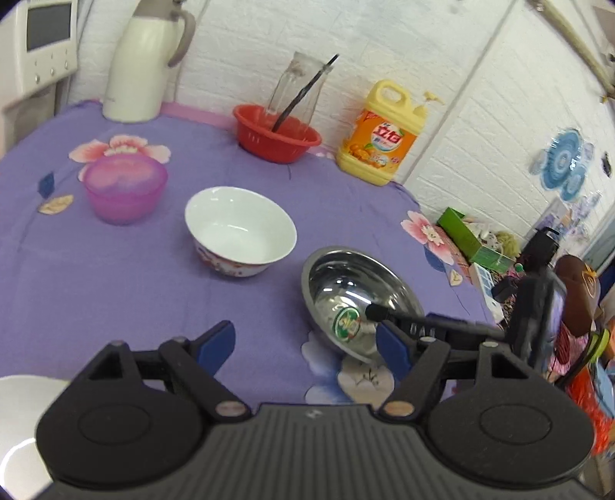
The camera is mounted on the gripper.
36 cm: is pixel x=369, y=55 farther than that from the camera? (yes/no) yes
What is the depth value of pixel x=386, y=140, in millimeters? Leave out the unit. 590
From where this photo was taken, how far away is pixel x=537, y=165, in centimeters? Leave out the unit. 84.8
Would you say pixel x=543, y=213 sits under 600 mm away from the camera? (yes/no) no
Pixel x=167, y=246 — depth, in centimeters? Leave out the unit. 27.0
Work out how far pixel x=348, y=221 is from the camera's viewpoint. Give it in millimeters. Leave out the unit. 474
